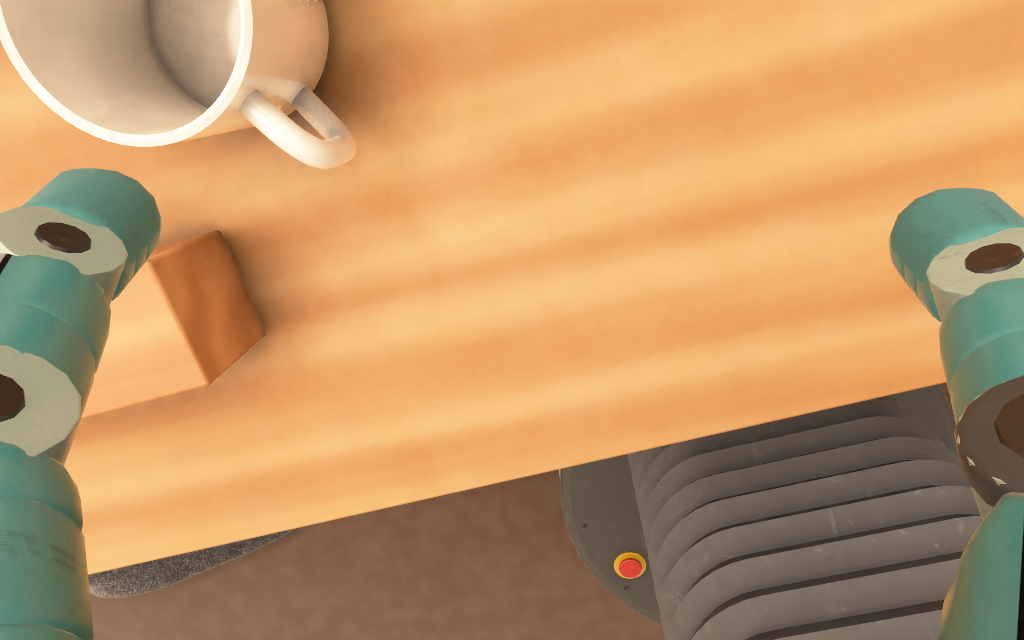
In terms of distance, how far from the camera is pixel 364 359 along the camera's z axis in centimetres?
35.8

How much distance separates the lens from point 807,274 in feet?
1.079

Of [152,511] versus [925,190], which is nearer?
[925,190]

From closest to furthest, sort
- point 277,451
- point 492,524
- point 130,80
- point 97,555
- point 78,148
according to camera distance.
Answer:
point 130,80 < point 78,148 < point 277,451 < point 97,555 < point 492,524

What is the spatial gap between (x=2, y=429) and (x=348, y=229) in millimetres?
278

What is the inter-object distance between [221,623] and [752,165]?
1.483 metres

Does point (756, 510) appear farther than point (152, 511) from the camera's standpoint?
Yes

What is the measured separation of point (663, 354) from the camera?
347 millimetres

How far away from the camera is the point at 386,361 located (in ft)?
1.174

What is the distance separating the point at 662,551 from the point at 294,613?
1.042m

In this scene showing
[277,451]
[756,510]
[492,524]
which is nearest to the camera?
[277,451]

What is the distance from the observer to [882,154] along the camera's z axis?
0.308 m

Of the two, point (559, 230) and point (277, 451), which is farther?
point (277, 451)

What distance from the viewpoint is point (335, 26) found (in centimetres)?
30.3

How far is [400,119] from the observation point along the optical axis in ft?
1.034

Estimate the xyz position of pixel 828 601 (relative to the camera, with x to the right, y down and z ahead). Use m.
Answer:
(0.223, 0.198, 0.468)

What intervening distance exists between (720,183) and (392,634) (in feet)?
4.359

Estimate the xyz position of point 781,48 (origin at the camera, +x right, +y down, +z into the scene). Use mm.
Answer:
(120, -121, 296)

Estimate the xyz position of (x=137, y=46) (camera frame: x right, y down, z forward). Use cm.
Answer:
(-16.5, -12.0, 29.3)

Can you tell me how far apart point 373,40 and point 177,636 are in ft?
4.973

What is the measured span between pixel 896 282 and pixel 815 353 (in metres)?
0.051

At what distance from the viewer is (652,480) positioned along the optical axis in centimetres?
71.5

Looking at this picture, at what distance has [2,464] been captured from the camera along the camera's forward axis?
0.061 metres
